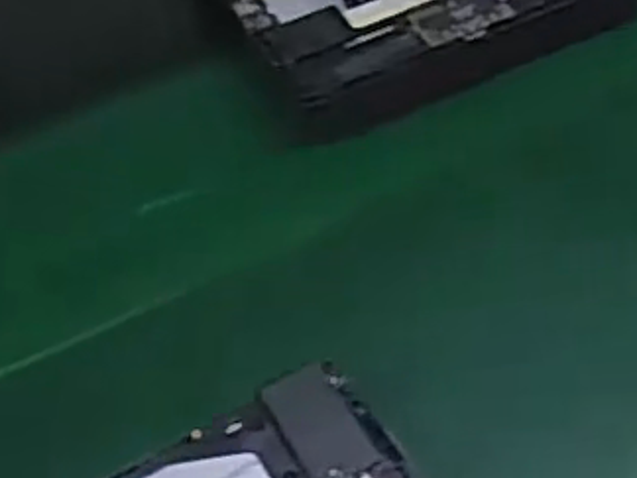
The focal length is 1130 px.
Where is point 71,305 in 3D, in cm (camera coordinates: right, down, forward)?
(-8.3, 2.2, 38.8)

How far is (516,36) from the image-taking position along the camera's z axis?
43.7 centimetres

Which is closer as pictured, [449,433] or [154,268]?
[449,433]

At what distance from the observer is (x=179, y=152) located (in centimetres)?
44.4

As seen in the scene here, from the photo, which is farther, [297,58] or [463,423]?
[297,58]

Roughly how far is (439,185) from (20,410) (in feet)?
0.535

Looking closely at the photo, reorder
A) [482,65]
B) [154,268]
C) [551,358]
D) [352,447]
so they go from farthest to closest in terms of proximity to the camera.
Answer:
1. [482,65]
2. [154,268]
3. [551,358]
4. [352,447]

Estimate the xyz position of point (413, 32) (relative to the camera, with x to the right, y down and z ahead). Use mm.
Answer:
(37, -80, 433)

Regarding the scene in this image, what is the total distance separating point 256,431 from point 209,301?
0.237 feet

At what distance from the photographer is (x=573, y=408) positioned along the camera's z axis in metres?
0.333

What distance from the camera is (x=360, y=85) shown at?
1.415 feet

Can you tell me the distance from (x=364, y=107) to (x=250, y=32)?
2.20 inches

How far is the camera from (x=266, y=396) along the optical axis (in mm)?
325

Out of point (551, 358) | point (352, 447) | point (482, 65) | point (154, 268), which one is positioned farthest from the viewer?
point (482, 65)

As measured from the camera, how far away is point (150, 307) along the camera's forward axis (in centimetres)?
38.5

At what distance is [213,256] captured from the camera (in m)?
0.401

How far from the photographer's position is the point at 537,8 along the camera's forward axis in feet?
1.432

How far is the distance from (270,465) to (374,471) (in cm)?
2.9

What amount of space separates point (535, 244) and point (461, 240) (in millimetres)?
27

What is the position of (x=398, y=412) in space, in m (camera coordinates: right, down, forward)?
(0.024, 0.053, 0.345)

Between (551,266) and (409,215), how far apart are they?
59mm

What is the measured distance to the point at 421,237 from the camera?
1.297 feet

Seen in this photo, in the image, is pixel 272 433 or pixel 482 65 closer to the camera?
pixel 272 433
